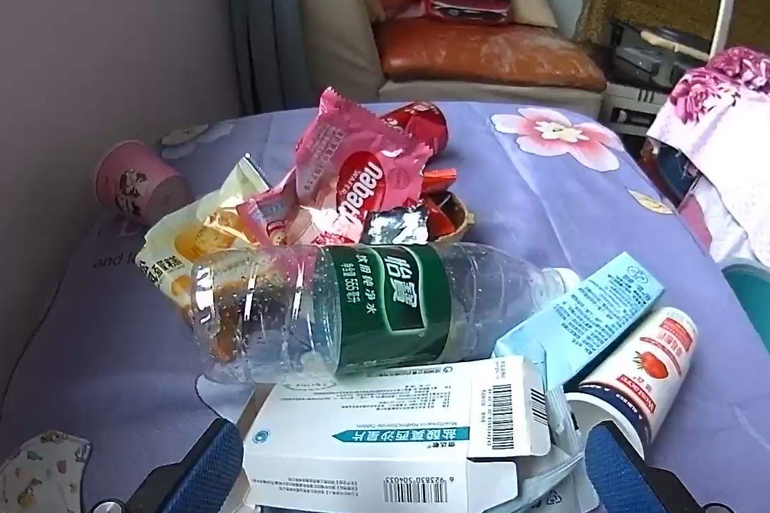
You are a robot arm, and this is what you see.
I'm wondering whether the bottle located at <282, 312> is less wide than 2.4 centimetres. (yes/no)

No

Could you tell me how far apart the box located at <428, 440> and the bottle located at <282, 312> really are? Roughly is fine. Write numbers in words.

Eight centimetres

how far away is the box located at <428, 440> from the camera in this shot
Roughly is fine. Write numbers in words.

Sixteen centimetres

